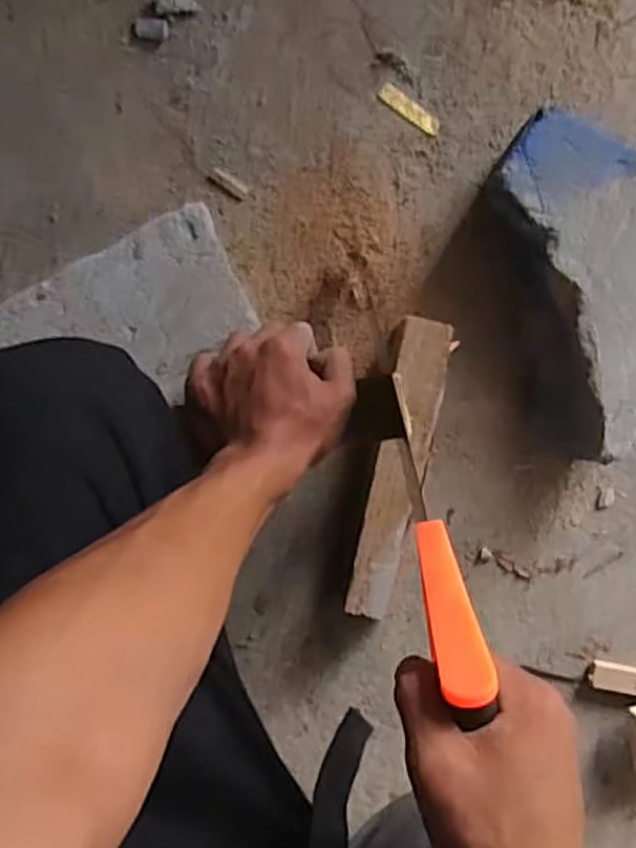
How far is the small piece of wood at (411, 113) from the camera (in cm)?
61.2
